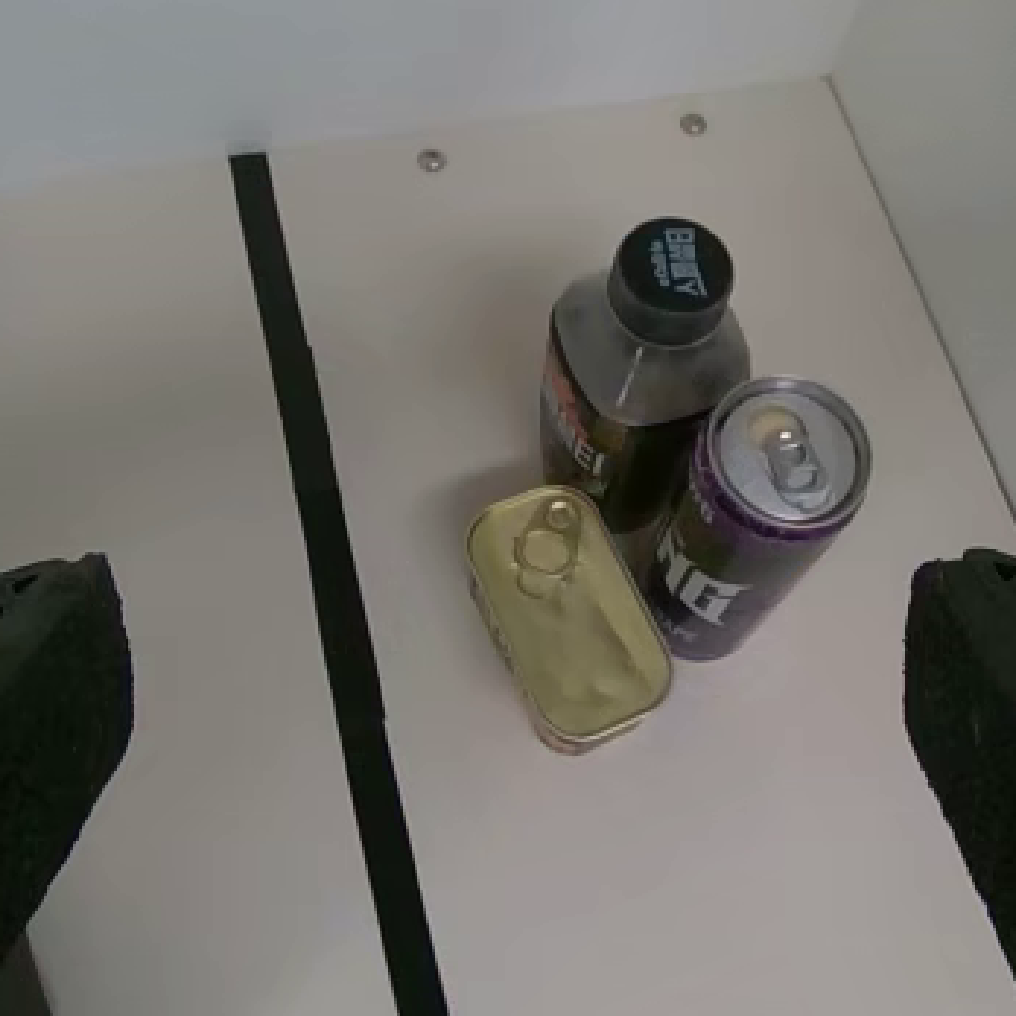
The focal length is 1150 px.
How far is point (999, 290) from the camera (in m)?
0.523
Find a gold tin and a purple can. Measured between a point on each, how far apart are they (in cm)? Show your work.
Gold tin: pixel (573, 623), depth ≈ 44.7 cm
Purple can: pixel (751, 529), depth ≈ 36.7 cm
Difference in the image plane ≈ 7.0 cm
Depth difference = 44.7 - 36.7 = 8.0 cm
Total distance = √(difference in the image plane² + depth difference²) = √(7.0² + 8.0²) = 10.6 cm
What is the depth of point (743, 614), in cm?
43.7
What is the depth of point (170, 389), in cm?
51.3
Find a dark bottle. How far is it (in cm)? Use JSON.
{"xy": [623, 413], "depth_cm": 40.5}
